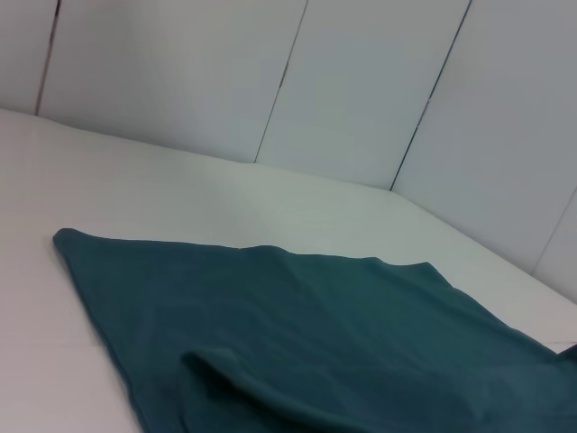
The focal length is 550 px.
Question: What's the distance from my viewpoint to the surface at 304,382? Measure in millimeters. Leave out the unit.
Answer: 428

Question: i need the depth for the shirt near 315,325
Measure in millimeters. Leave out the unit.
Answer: 524

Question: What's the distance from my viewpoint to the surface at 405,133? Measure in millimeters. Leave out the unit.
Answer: 1247

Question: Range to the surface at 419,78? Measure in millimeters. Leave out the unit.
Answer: 1198

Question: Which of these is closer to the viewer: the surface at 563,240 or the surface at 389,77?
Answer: surface at 563,240

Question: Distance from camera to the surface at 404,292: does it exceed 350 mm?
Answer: Yes.

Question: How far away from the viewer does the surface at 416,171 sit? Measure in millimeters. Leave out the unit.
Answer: 1252

